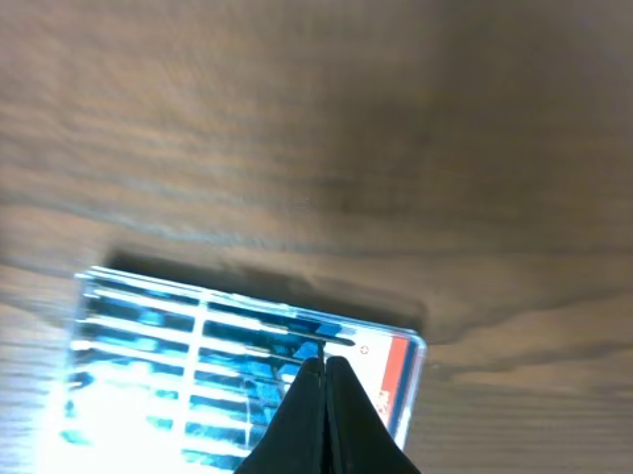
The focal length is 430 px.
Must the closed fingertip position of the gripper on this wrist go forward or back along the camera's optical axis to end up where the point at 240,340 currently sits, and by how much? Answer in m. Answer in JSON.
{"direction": "forward", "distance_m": 0.077}

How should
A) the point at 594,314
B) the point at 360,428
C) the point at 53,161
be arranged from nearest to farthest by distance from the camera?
1. the point at 360,428
2. the point at 53,161
3. the point at 594,314

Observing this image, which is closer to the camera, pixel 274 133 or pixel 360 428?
pixel 360 428

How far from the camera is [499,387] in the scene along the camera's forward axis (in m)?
0.18

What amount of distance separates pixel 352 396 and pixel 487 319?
12.6cm

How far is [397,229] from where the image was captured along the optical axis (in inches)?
6.89

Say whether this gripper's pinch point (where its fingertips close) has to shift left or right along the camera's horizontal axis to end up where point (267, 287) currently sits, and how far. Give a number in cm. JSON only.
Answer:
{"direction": "left", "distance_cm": 2.1}

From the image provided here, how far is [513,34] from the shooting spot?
17.5cm

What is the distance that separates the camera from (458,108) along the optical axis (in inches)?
6.87

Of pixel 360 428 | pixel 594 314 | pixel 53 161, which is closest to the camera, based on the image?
pixel 360 428

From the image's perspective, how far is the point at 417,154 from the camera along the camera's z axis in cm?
17.4

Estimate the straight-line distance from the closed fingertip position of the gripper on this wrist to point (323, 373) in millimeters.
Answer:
9

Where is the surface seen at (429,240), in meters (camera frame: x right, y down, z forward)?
(0.047, 0.001, 0.177)

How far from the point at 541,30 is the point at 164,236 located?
176mm

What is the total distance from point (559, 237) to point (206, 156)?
0.497 ft

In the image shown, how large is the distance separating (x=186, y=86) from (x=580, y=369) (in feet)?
0.67

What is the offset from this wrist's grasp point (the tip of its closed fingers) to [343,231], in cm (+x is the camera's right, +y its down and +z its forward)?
(1.0, -3.7, 7.8)

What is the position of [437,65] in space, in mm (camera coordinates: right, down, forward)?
(49, -70, 173)

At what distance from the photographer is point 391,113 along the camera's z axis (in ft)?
0.56

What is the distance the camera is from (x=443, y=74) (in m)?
0.17

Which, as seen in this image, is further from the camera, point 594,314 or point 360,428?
point 594,314

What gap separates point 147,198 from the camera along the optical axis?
0.543 ft

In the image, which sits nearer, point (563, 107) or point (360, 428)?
point (360, 428)

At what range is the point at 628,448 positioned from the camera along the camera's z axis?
190mm

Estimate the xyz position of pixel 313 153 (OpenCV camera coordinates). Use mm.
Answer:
(-1, -33, 170)

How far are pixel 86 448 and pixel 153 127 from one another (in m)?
0.13

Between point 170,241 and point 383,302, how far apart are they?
0.289ft
